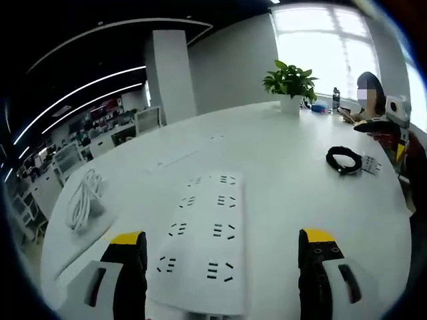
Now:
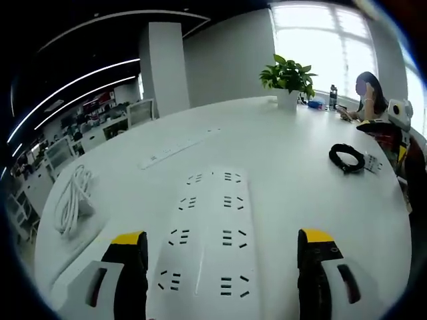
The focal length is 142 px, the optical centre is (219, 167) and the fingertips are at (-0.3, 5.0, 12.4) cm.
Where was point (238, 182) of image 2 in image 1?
[232, 184]
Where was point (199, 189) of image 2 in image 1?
[198, 190]
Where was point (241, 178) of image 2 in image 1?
[235, 180]
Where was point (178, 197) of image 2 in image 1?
[179, 196]
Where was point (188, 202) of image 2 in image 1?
[187, 201]
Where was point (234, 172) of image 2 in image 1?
[230, 175]
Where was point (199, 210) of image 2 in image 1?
[196, 207]
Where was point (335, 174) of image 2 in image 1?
[331, 176]
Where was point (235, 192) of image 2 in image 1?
[228, 192]
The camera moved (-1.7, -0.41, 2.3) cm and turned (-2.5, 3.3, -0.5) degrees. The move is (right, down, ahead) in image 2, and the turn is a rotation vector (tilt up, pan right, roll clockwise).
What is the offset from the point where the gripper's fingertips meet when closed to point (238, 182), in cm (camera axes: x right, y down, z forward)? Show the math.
Match in image 1: (232, 184)
Lens distortion: small
With the camera's turn undone = (232, 184) rotated by (2.5, -3.3, 0.5) degrees = (224, 178)
Shift in x = 224 - 238 = -14 px
Pixels from centre = 224 - 219 = 5 px
Depth = (focal length · move right - pixels from centre · move ahead) / shift = (142 · (-1.7) - 5 · 2.3) / (-14) = (-241.4 - 11.5) / (-14) = -252.9 / (-14) = 18.1 cm
Right of the camera = (x - centre x) · depth / focal length = (238 - 219) · 18.1 / 142 = 2.4 cm
Down from the camera = (y - centre y) · depth / focal length = (182 - 167) · 18.1 / 142 = 1.9 cm
Offset = (right, down, depth) - fingertips = (2.4, 1.9, 18.1) - (-0.3, 5.0, 12.4) = (2.7, -3.1, 5.7) cm
Between the fingers? no
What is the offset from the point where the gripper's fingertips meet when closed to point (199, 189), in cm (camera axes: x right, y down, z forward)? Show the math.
Match in image 1: (198, 190)
Lens distortion: small
With the camera's turn undone = (198, 190) rotated by (2.5, -3.3, 0.5) degrees = (190, 184)
Shift in x = 190 - 199 = -9 px, too small to triangulate
Depth by eye ≈ 17.2 cm
Right of the camera = (x - centre x) · depth / focal length = (199 - 219) · 17.2 / 142 = -2.4 cm
Down from the camera = (y - centre y) · depth / focal length = (189 - 167) · 17.2 / 142 = 2.7 cm
Offset = (right, down, depth) - fingertips = (-2.4, 2.7, 17.2) - (-0.3, 5.0, 12.4) = (-2.1, -2.3, 4.8) cm
Between the fingers? no
